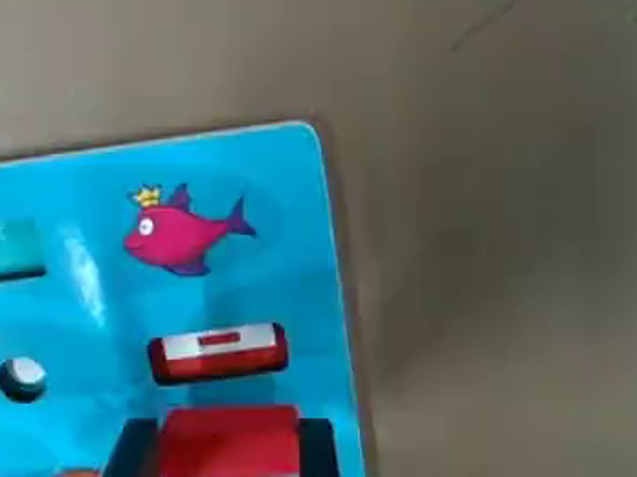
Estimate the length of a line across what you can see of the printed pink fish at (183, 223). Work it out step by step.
Actual span ≈ 1.7 cm
Edges: (170, 200), (207, 264)
Span in the image = √((207 - 170)² + (264 - 200)²) = 74 px
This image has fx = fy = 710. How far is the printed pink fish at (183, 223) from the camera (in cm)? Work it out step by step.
Distance = focal length · actual span / span in the image = 710 · 1.7 / 74 = 16.3 cm
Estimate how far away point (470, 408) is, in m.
0.18
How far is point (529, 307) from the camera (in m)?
0.17
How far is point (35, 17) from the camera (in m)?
0.16
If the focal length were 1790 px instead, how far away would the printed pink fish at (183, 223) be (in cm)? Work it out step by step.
Distance = focal length · actual span / span in the image = 1790 · 1.7 / 74 = 41.1 cm
